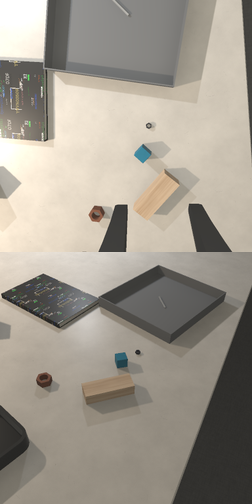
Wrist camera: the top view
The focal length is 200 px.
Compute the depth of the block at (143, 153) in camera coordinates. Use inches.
13.5
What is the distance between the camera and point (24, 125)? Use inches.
15.0
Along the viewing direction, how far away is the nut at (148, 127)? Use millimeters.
351
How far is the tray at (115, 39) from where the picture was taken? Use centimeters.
33.8
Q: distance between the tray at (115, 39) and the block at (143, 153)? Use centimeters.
20.4
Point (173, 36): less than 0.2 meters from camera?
no
